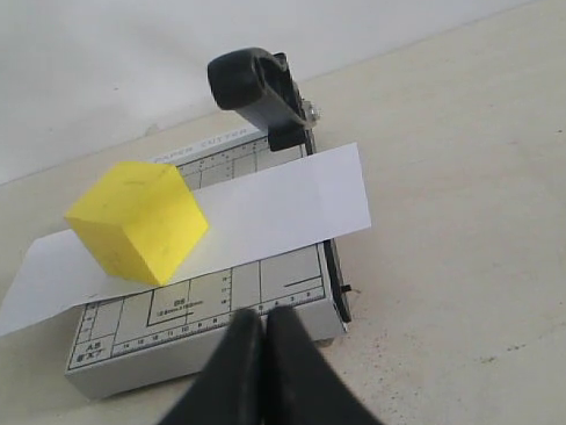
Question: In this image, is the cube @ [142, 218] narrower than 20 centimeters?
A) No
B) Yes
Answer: B

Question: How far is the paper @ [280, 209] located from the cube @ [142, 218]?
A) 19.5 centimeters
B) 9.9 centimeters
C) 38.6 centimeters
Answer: B

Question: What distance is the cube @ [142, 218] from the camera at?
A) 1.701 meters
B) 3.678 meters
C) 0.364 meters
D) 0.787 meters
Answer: C

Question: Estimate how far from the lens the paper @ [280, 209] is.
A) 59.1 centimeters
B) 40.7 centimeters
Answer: B

